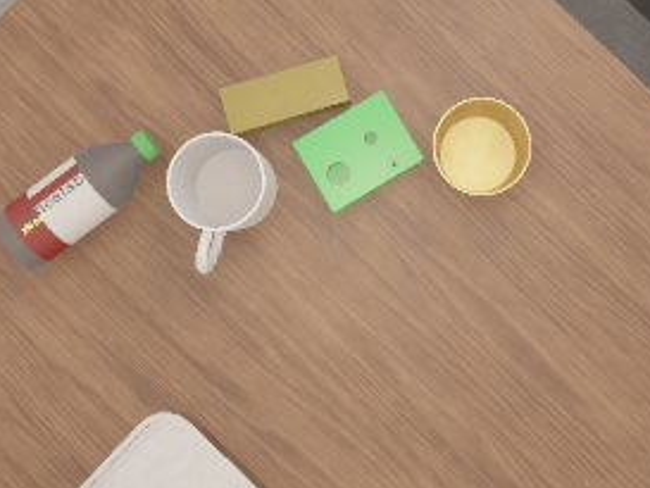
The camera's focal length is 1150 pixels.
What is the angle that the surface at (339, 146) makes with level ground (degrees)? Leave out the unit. 0
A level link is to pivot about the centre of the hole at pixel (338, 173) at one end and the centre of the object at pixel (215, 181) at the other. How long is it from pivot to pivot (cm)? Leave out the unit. 10.7
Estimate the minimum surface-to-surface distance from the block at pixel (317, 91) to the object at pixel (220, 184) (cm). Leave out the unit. 0.7
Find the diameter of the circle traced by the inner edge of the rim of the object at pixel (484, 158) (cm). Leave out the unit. 8.8
